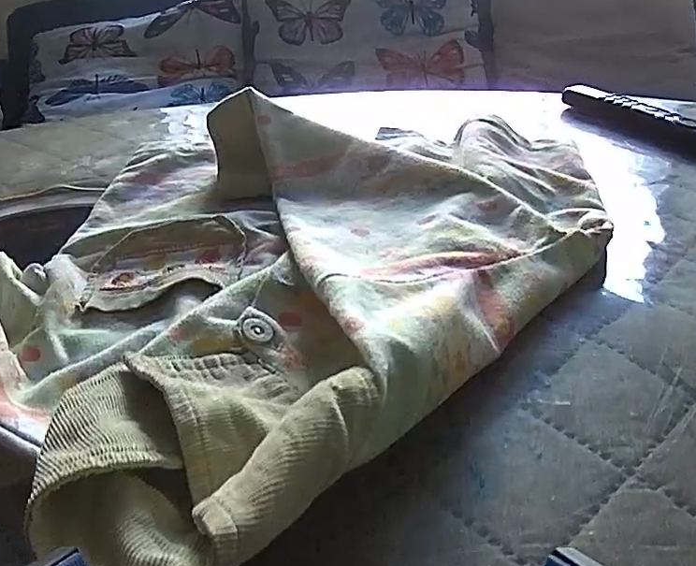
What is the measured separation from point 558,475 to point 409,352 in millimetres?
64

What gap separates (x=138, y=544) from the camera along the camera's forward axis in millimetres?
165

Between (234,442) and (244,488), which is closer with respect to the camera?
(244,488)

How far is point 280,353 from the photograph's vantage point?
0.27 metres

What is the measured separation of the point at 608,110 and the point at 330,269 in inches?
15.20

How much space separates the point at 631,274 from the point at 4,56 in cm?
216.6

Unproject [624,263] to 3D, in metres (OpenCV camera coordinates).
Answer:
(0.142, -0.013, 0.338)

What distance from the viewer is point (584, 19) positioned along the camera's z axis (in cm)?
171.5

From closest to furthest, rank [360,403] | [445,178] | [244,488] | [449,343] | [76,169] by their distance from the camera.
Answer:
[244,488] < [360,403] < [449,343] < [445,178] < [76,169]

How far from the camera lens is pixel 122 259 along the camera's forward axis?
0.36m

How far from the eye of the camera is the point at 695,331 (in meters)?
0.28

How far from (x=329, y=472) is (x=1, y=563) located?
117 mm

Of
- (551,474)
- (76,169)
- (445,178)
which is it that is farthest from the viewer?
(76,169)

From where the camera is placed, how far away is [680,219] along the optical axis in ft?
1.27

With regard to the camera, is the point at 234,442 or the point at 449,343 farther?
the point at 449,343

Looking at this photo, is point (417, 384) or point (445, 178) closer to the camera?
point (417, 384)

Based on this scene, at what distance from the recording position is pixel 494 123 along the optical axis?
0.47m

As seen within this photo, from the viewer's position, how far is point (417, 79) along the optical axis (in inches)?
68.67

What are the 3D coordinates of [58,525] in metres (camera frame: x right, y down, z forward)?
(-0.075, 0.061, 0.160)

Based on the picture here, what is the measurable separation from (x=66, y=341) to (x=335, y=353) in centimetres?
12.5

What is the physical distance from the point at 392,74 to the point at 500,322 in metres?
1.57

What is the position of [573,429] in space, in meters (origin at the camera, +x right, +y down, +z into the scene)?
(0.080, 0.050, 0.231)

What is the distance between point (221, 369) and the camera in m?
0.25
